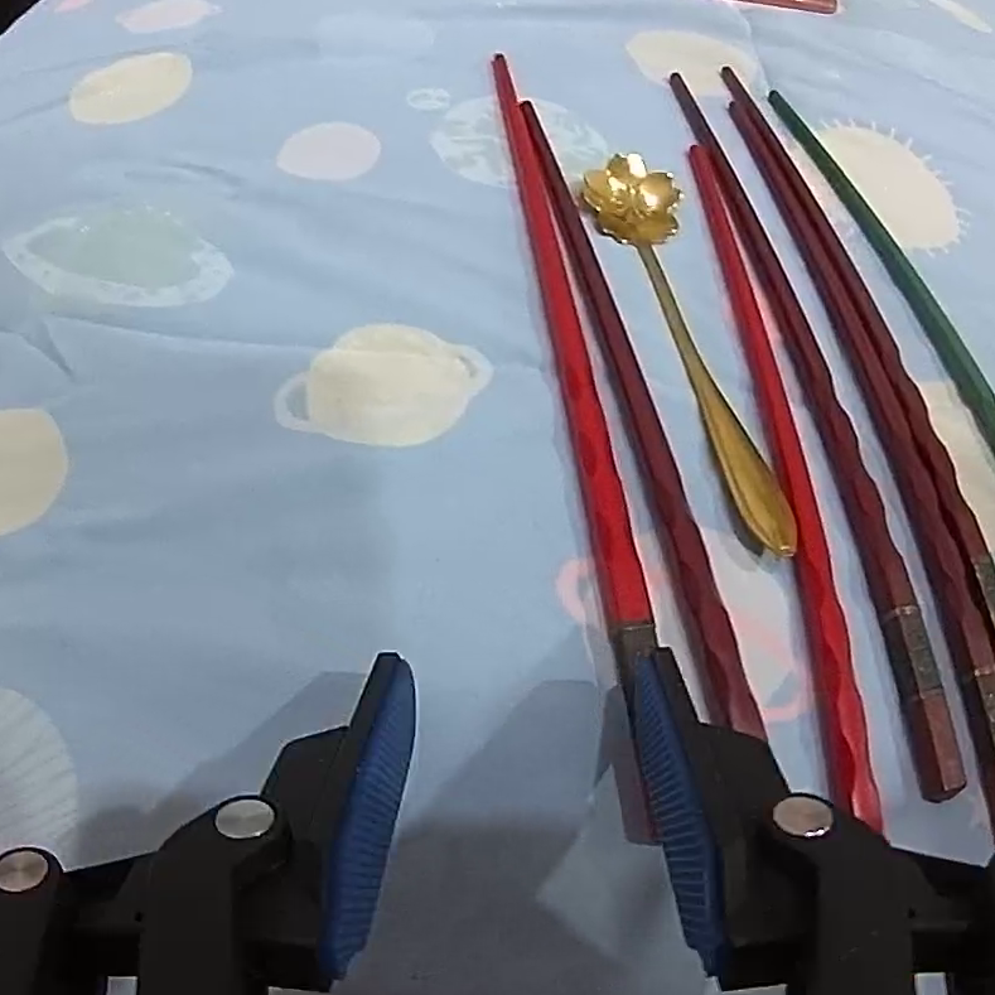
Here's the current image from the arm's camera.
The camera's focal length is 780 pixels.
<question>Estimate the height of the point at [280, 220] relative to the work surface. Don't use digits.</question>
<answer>zero centimetres</answer>
